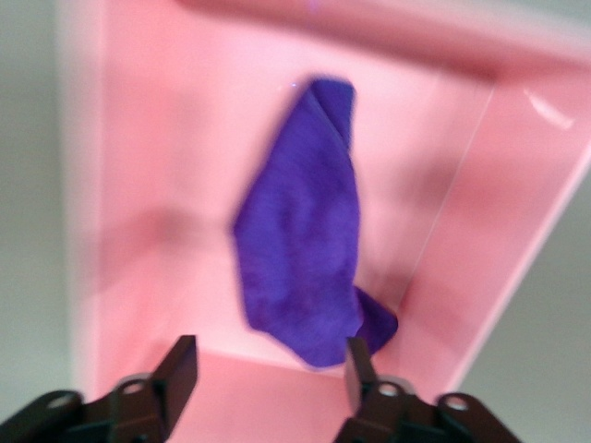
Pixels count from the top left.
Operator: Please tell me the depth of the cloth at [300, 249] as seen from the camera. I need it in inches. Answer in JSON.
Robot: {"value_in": 11}
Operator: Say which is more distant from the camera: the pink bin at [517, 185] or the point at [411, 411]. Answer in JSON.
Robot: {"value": "pink bin at [517, 185]"}
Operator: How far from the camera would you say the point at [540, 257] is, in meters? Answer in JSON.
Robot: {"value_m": 0.31}
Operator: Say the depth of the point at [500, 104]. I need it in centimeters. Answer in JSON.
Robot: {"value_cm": 24}
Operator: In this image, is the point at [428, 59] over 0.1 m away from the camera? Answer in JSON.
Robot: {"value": true}
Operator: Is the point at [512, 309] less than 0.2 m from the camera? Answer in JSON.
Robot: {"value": false}
